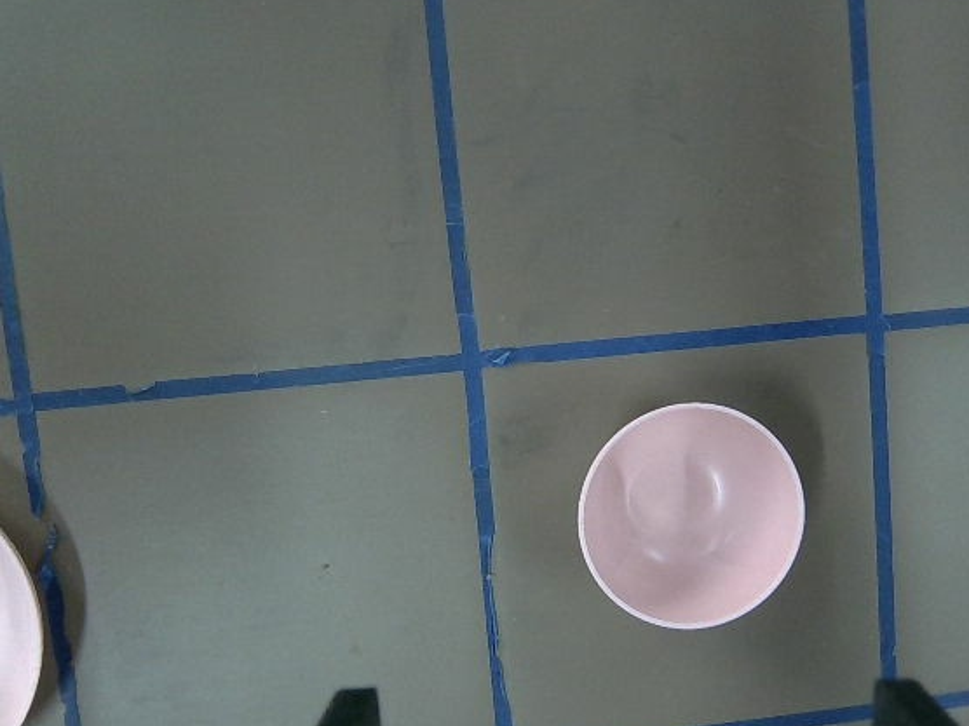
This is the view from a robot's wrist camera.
Query: please estimate depth for the bowl at (691, 512)
A) 0.47 metres B) 0.22 metres
Result: A
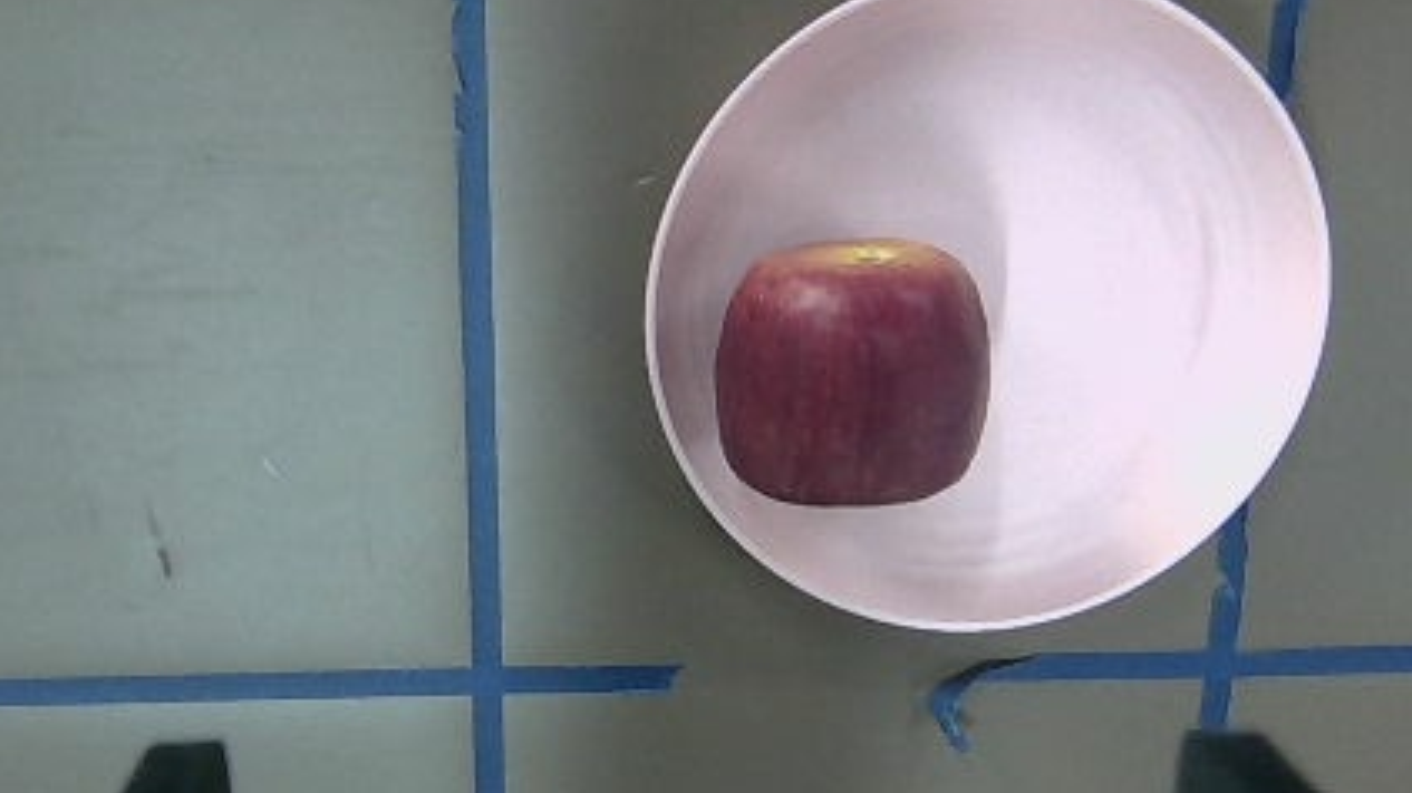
Query: please estimate depth for the bowl
A) 3.17 metres B) 1.66 metres C) 0.87 metres D) 0.46 metres
Result: D
